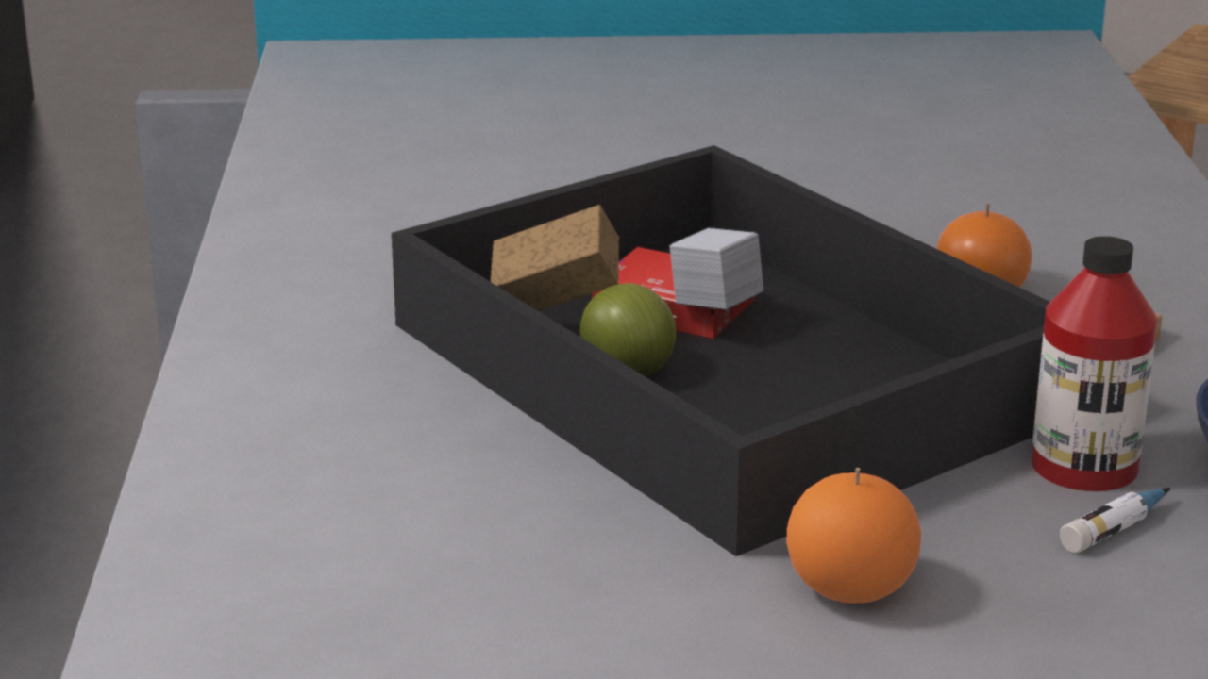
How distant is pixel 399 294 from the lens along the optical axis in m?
1.584

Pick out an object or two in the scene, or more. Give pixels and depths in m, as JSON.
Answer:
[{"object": "block", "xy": [716, 269], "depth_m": 1.530}, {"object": "box", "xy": [558, 259], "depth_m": 1.496}]

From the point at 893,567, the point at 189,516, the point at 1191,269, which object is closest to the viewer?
the point at 893,567

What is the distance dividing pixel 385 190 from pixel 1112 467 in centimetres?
72.0

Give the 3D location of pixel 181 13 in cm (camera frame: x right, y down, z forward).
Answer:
(-99.7, -76.9, 509.5)

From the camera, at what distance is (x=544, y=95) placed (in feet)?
6.737

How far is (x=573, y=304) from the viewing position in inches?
64.12

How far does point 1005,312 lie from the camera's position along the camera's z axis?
1.485m

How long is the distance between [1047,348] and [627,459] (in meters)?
0.276

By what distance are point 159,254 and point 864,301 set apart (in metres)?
1.528

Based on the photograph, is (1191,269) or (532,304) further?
(1191,269)

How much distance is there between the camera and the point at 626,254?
1.698 m

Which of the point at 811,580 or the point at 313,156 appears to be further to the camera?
the point at 313,156

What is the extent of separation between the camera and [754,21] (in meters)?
2.212

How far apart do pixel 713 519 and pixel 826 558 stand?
0.362 ft

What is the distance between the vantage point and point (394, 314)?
1.620 metres

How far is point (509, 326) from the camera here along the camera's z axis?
1.465m

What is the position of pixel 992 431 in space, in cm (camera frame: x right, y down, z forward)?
(25.5, 6.0, 141.8)
